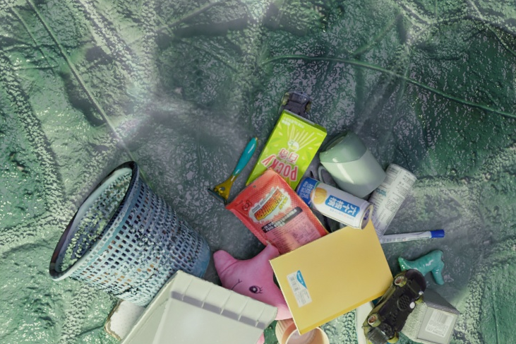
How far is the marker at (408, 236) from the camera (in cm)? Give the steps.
Edge pixels: (379, 240), (445, 233)
Actual size parallel to the image plane ≈ 12.7 cm
Size in pixels = sqrt((445 - 379)^2 + (240 - 233)^2) = 66 px
Focal length ≈ 650 px
Distance from the camera = focal length * actual size / size in pixels = 650 * 12.7 / 66 = 125.1 cm
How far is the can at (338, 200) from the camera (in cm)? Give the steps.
Edge pixels: (297, 187), (369, 218)
Actual size parallel to the image plane ≈ 14.0 cm
Size in pixels = sqrt((369 - 297)^2 + (218 - 187)^2) = 78 px
Distance from the camera = focal length * actual size / size in pixels = 650 * 14.0 / 78 = 116.7 cm
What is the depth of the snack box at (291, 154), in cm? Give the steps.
Edge pixels: (284, 110), (246, 185)
Actual size parallel to the image plane ≈ 15.0 cm
Size in pixels = sqrt((284 - 246)^2 + (185 - 110)^2) = 84 px
Distance from the camera = focal length * actual size / size in pixels = 650 * 15.0 / 84 = 116.1 cm
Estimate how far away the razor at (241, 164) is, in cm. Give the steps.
Edge pixels: (257, 140), (213, 194)
Actual size parallel to the image plane ≈ 12.6 cm
Size in pixels = sqrt((257 - 213)^2 + (194 - 140)^2) = 70 px
Distance from the camera = focal length * actual size / size in pixels = 650 * 12.6 / 70 = 117.0 cm
